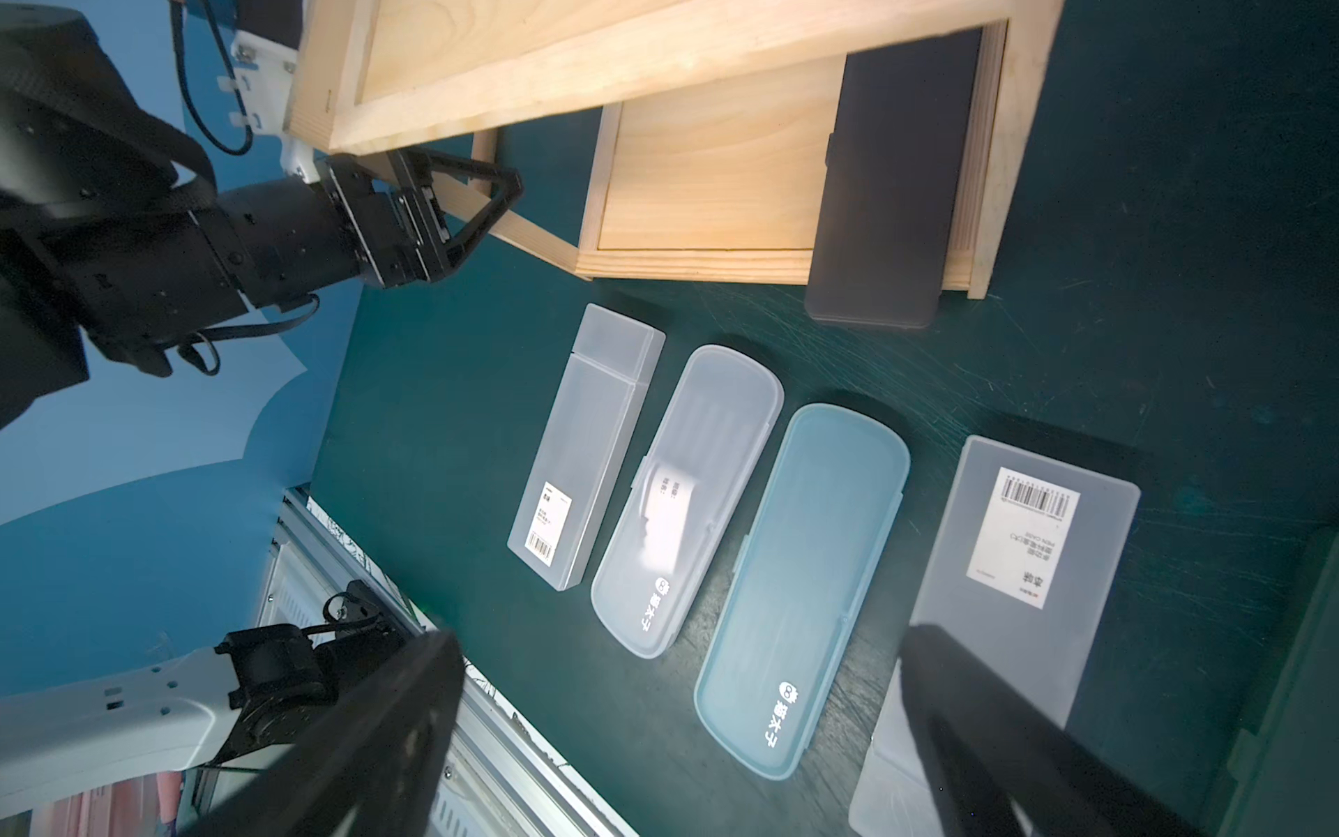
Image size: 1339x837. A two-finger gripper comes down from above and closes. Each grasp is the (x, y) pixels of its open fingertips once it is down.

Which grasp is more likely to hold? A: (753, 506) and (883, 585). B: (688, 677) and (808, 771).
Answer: A

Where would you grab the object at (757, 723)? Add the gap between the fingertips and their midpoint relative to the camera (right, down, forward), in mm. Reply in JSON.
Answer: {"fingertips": [[736, 547], [866, 623]], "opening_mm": 90, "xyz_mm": [84, 112, 305]}

